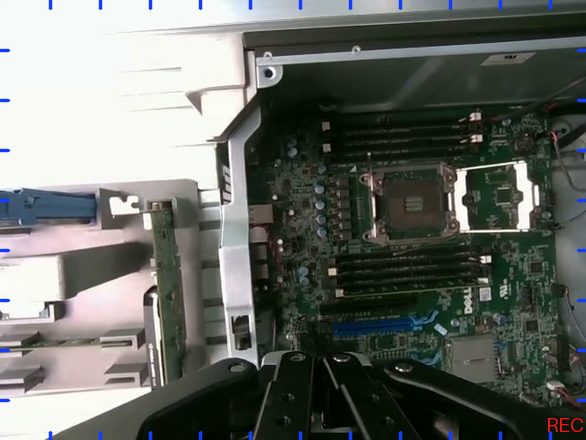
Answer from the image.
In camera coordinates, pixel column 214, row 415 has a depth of 9.2 centimetres.
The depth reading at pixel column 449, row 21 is 20.2 centimetres.
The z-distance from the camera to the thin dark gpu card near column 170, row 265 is 31.5 centimetres.
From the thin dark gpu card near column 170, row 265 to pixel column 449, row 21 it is 27.2 centimetres.
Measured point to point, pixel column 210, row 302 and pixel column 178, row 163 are 14.5 centimetres apart.
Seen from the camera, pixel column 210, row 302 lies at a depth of 37.0 centimetres.
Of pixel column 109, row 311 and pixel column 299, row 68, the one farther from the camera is pixel column 109, row 311.
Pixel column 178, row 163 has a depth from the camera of 36.6 centimetres.
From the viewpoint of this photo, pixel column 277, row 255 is 34.9 centimetres away.
